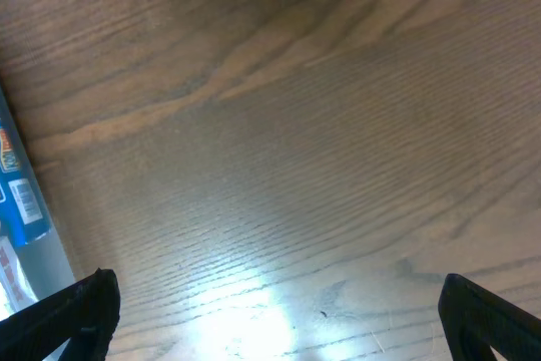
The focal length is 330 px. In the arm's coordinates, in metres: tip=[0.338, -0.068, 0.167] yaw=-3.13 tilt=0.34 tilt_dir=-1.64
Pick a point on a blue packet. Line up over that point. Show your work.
Blue packet: pixel (17, 220)
Spot straight below the gripper: (273, 200)
Error right in the image ≈ -0.191 m
Error up in the image ≈ -0.010 m
Image right, in the arm's axes = (cos(yaw), sin(yaw)) = (cos(-3.13), sin(-3.13)) = (-1.000, -0.012)
Image up, in the arm's axes = (-sin(yaw), cos(yaw)) = (0.012, -1.000)
Move = error right * image right + error up * image up = -0.191 * (-1.000, -0.012) + (-0.010) * (0.012, -1.000) = (0.191, 0.012) m
Goal = tip + move = (0.338, -0.068) + (0.191, 0.012) = (0.529, -0.056) m
Length of the move = sqrt(0.191^2 + 0.012^2) = 0.191 m
Lined up before the move (within 0.02 m)? 0.191 >= 0.02, so no
